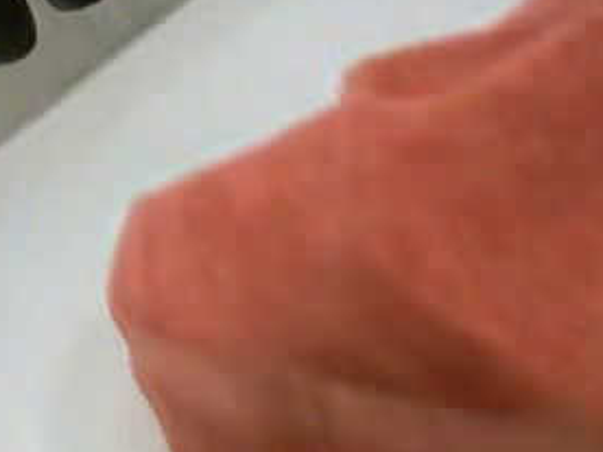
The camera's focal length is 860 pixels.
**Which of the surface at (53,110) and the surface at (252,90) is at the front, depth-wise?**
the surface at (252,90)

**Which of the surface at (123,64) and the surface at (55,252) is at the front, depth-wise?**
the surface at (55,252)

**Which of the surface at (20,204) and the surface at (36,381) is at the front, depth-wise?**
the surface at (36,381)

**I need to know: is the surface at (191,79) over 100 cm from the camera?**
no

**Estimate the real-world distance between the surface at (36,381) and the surface at (191,79). (Unit: centimeters)**
28.2 cm

**Kindly provide the distance between the surface at (53,110) and the surface at (20,204). (Unit: centimeters)**
16.7 cm

**Compute the norm of the vector from the surface at (55,252) to the surface at (123,64). (Unit: centimeters)**
28.0 cm

